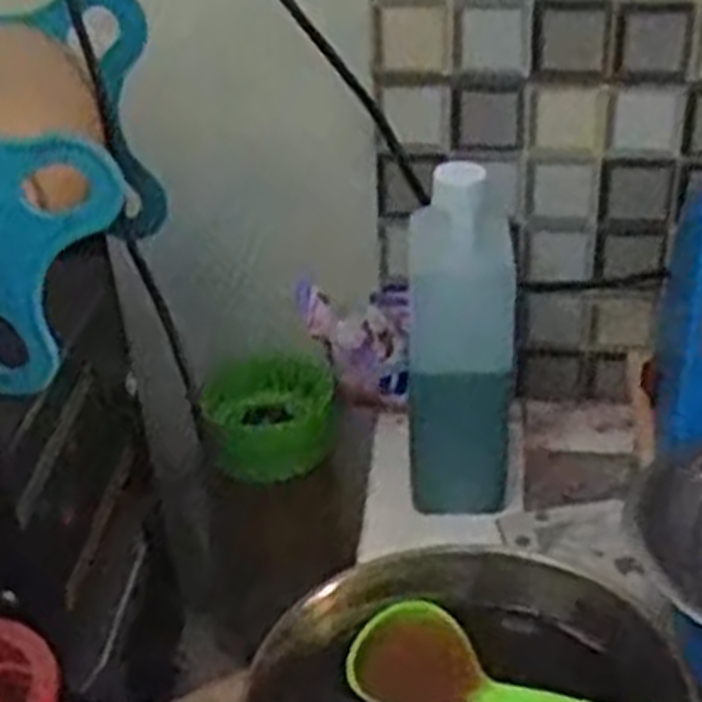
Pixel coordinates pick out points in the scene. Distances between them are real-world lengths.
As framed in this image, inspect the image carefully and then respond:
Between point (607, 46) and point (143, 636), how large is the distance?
1.817 feet

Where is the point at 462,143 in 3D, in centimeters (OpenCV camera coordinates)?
(7.3, -13.5, 77.8)

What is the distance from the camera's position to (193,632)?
915mm

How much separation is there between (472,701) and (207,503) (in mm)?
368

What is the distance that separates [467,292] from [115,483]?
0.256 m

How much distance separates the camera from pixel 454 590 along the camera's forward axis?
0.596m

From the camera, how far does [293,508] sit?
2.885 ft

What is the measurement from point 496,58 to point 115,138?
0.820 ft

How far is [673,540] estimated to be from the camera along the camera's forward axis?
1.954ft

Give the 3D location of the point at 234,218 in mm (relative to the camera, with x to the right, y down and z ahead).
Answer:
(-81, -91, 830)

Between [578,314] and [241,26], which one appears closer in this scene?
[241,26]

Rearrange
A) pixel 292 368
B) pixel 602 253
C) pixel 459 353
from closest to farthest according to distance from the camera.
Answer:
pixel 459 353, pixel 602 253, pixel 292 368

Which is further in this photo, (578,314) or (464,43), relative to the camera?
(578,314)

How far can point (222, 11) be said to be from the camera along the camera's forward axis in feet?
2.371

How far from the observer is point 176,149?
804 millimetres

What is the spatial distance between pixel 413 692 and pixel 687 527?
0.163m

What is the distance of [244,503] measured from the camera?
34.53 inches

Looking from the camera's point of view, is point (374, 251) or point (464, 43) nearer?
point (464, 43)

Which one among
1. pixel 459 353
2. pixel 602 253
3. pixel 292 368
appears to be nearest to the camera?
pixel 459 353

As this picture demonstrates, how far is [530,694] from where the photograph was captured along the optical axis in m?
0.534

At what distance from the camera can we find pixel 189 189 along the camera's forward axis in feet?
2.696

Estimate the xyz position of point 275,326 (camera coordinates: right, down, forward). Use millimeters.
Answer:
(-56, -18, 877)

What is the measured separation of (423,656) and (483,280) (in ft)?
0.737
